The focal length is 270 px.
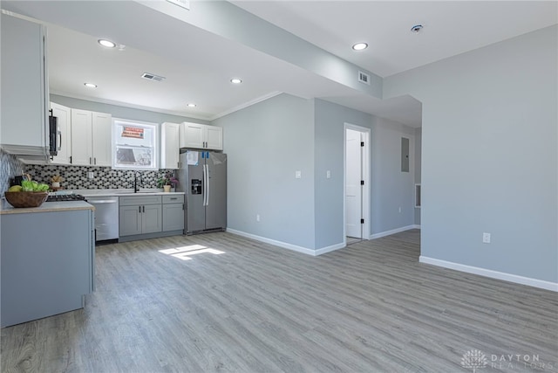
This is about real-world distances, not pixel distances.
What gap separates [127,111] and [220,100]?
6.36 ft

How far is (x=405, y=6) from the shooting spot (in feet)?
7.98

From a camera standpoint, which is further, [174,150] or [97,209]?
[174,150]

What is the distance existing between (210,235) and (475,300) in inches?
173

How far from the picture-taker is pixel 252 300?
252 centimetres

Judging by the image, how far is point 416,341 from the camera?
6.18ft

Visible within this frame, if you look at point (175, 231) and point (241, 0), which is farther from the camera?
point (175, 231)

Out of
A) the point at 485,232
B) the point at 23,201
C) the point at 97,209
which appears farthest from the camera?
the point at 97,209

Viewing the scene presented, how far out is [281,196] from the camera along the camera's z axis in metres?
4.61

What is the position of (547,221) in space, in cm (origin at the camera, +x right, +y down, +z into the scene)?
(274, 36, 278)

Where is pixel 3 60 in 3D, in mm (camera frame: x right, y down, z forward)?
(-2015, -920, 1994)

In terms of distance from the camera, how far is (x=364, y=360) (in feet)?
5.53

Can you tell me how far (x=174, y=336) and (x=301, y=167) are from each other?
9.53 feet

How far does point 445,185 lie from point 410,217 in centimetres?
301

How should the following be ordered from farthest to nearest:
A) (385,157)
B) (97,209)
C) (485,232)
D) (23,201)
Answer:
(385,157)
(97,209)
(485,232)
(23,201)

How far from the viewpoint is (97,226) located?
4.64 metres

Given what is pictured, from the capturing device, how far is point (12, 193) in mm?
2137

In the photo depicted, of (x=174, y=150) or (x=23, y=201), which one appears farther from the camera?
(x=174, y=150)

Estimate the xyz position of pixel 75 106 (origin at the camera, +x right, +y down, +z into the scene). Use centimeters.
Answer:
(-365, -144, 488)

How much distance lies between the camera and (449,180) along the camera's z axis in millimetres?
3453

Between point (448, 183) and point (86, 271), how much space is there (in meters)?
4.06

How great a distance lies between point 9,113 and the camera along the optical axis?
2031mm

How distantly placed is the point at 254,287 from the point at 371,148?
11.6 ft
